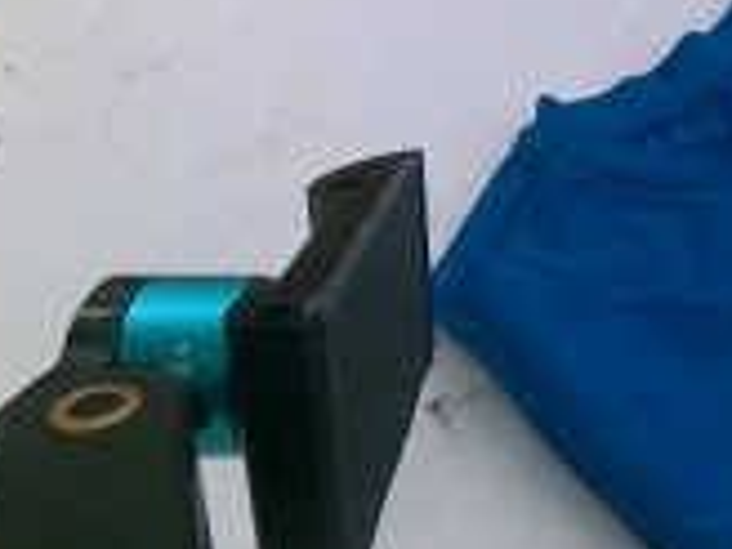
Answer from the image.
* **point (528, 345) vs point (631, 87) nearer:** point (528, 345)
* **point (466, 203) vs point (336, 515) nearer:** point (336, 515)
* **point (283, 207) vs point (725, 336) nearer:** point (725, 336)
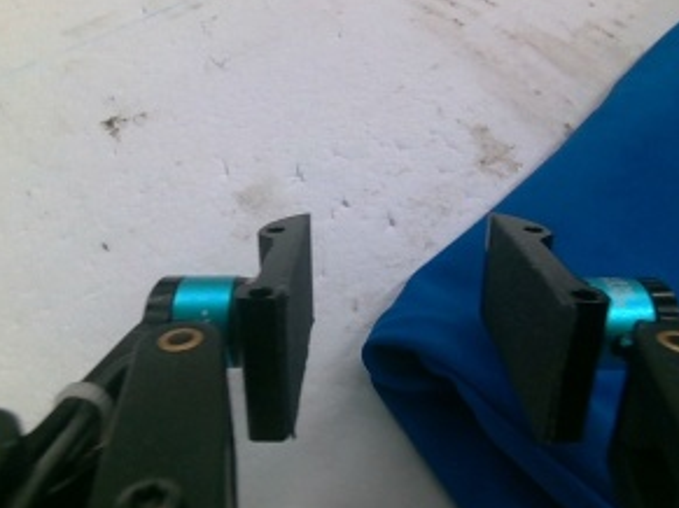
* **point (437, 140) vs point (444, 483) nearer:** point (444, 483)
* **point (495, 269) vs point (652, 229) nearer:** point (495, 269)
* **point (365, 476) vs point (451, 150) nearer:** point (365, 476)
